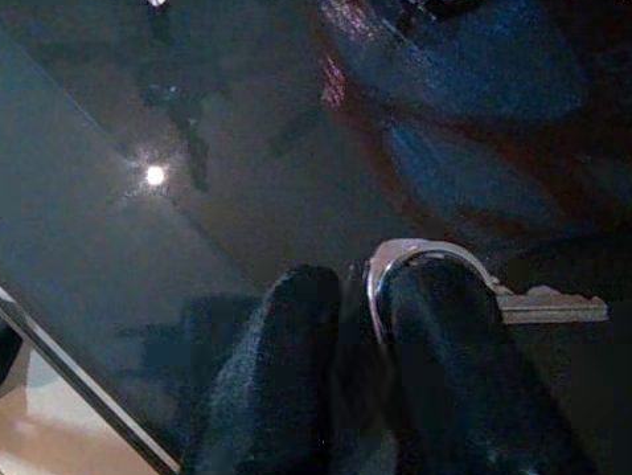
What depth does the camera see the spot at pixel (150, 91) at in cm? 11.6 cm.
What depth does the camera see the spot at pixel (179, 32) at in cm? 12.3 cm.
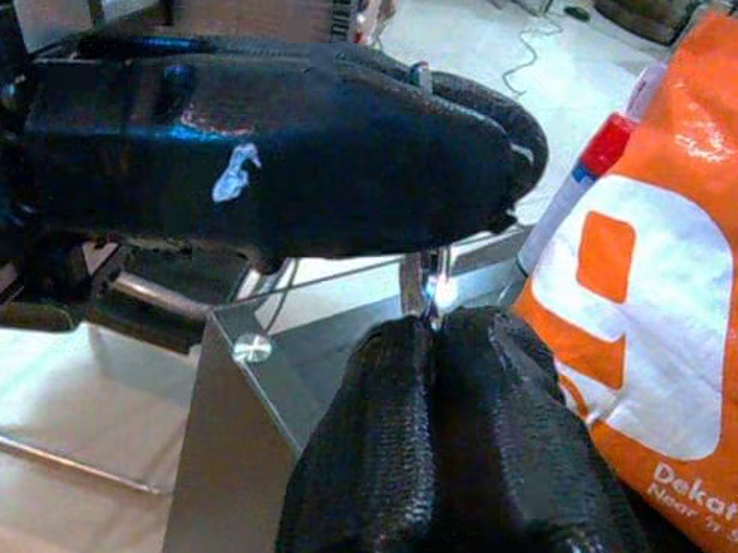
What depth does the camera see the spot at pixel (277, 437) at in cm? 44.3 cm.
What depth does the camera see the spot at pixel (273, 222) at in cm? 6.9 cm.
